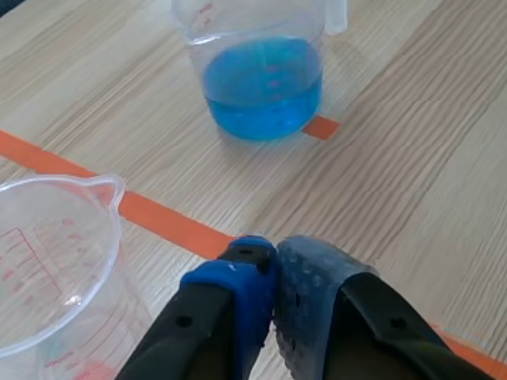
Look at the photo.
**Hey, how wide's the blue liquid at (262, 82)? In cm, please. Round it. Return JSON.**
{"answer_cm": 7}

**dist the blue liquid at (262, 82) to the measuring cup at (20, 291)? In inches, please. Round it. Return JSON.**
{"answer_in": 7}

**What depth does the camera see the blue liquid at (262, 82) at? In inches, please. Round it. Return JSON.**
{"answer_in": 13}

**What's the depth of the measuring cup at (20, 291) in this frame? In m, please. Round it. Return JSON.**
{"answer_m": 0.28}

